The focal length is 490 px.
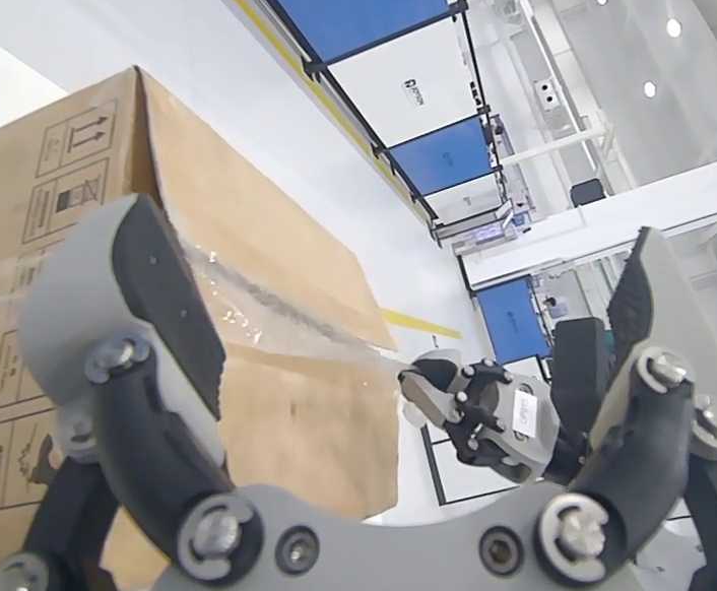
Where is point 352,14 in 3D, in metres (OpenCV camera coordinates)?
(-0.043, -1.664, 2.659)

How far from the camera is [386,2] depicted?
2.613 meters

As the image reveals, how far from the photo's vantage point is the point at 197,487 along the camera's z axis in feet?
0.241

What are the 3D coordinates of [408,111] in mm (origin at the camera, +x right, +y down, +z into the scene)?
(399, -1459, 3672)

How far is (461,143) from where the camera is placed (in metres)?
4.277

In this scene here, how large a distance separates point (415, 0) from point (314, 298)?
2894 millimetres

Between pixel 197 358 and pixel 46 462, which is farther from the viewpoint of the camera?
pixel 46 462

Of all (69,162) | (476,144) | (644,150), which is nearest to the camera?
(69,162)

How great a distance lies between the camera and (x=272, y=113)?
7.763 ft

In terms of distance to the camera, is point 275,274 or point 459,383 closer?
point 275,274

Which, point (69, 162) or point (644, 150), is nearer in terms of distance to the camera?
point (69, 162)

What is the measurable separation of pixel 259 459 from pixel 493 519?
0.726 feet

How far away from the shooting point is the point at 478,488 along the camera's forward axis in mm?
3043

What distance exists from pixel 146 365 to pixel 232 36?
96.48 inches

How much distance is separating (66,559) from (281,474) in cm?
21.9

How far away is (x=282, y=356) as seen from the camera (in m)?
0.319

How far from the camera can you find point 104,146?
240 millimetres

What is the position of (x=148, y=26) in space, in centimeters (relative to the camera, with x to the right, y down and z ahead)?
(-72.9, -91.4, 156.9)

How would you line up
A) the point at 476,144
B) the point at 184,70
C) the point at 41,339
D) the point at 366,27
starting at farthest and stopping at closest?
the point at 476,144 → the point at 366,27 → the point at 184,70 → the point at 41,339

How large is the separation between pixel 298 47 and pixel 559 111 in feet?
15.597

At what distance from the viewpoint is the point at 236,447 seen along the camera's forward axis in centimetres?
25.5

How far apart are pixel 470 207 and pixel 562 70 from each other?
2837 millimetres

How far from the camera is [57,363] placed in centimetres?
8.4
